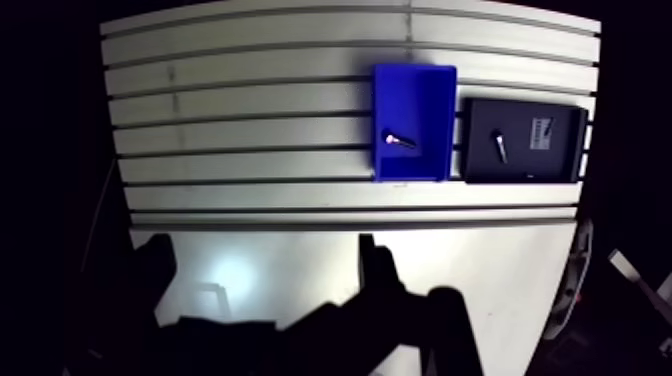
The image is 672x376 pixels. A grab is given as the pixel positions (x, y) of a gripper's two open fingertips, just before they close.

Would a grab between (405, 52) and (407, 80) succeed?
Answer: Yes

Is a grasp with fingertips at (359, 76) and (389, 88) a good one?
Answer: Yes

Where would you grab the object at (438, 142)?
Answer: [[428, 102], [462, 103]]

